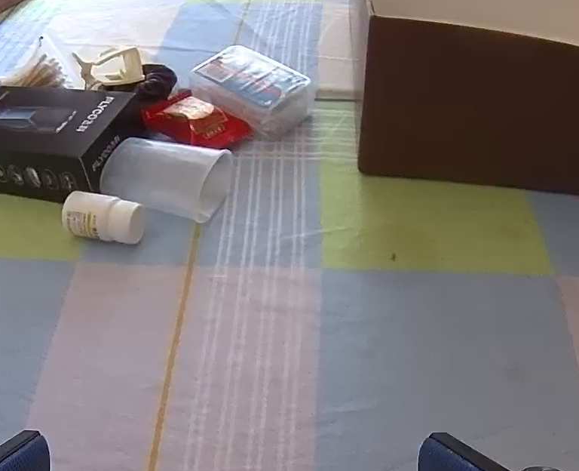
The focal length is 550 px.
distance camera to the spot at <459, 447> - 12 cm
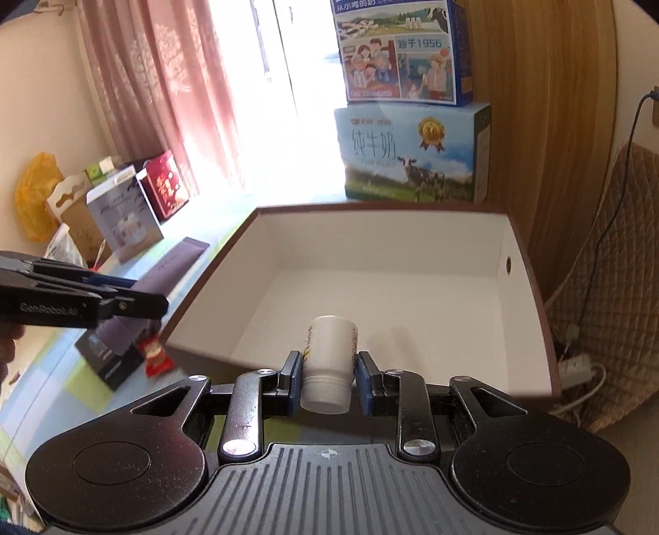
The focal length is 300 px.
distance camera to the spot at <280, 113> - 154 cm
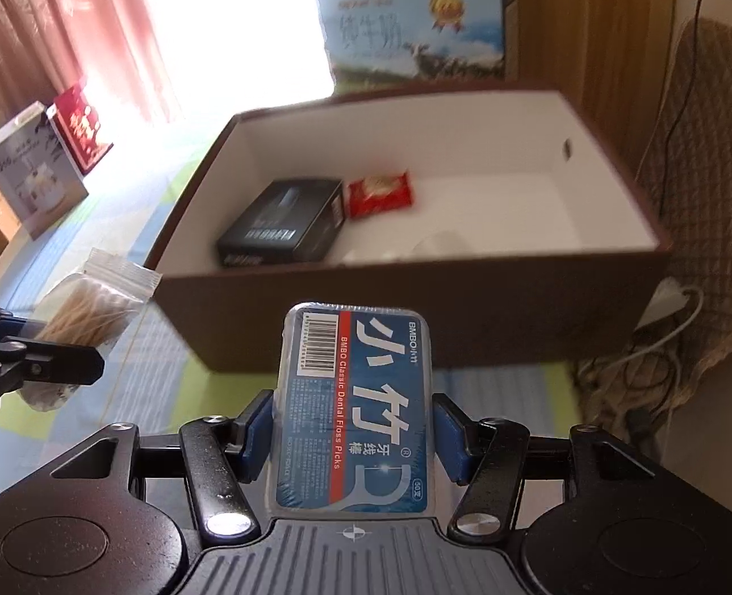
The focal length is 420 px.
distance camera to the spot at <283, 259> - 34 cm
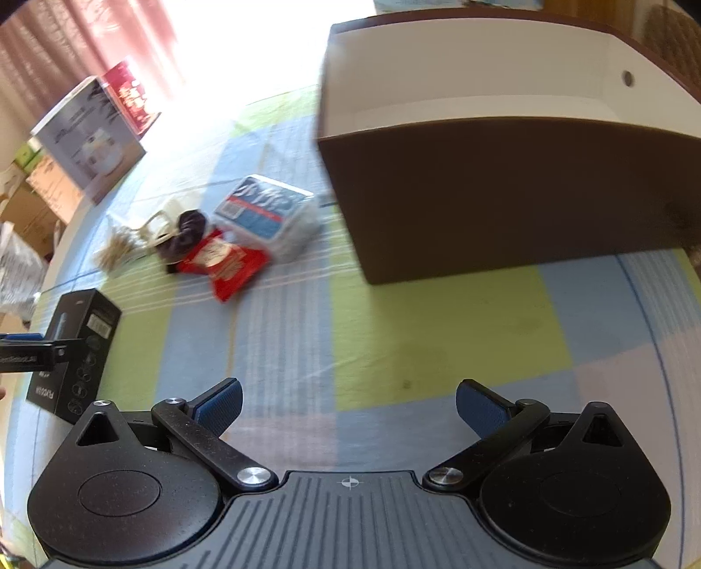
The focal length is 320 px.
distance camera to the spot at <529, 318> - 19 cm
